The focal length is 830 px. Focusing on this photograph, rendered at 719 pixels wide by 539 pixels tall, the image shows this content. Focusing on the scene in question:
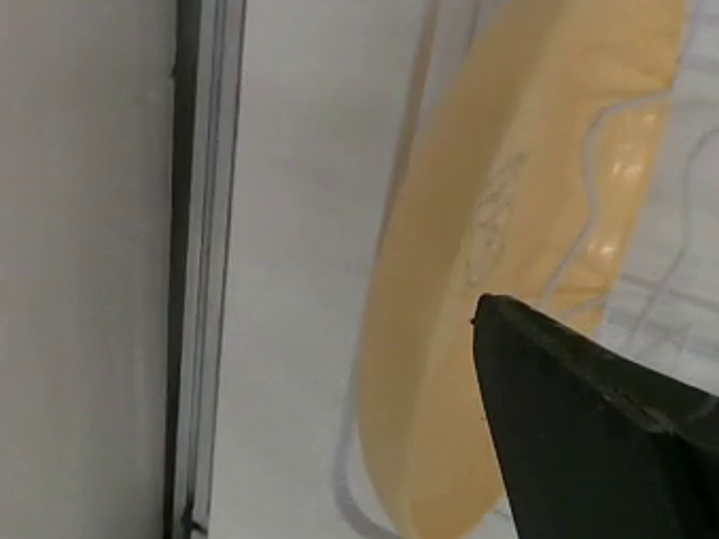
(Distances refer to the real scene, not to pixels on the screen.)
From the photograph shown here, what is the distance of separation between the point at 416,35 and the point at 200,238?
20.9 centimetres

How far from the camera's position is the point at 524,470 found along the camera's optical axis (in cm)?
12.8

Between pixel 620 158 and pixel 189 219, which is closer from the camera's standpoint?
pixel 620 158

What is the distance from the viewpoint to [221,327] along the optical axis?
1.627 ft

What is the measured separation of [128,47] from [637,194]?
292mm

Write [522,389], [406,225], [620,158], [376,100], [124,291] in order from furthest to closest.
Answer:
[124,291], [376,100], [620,158], [406,225], [522,389]

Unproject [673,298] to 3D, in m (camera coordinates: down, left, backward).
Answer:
(0.011, -0.129, -0.365)

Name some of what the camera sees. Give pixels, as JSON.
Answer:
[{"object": "mustard-yellow plate", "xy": [524, 230]}]

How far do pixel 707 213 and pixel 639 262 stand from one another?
0.112 feet

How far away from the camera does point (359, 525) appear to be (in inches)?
18.97

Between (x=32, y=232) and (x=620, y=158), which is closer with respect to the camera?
(x=620, y=158)

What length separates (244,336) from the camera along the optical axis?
481 mm

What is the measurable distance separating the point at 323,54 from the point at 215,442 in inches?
9.92

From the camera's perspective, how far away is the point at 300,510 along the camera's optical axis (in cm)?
50.0

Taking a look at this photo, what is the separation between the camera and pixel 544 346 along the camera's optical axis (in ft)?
0.392

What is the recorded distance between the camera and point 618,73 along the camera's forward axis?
0.306 m

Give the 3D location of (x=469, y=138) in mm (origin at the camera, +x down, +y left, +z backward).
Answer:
(-32, -26, -204)

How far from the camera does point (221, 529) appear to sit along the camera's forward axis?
1.761ft
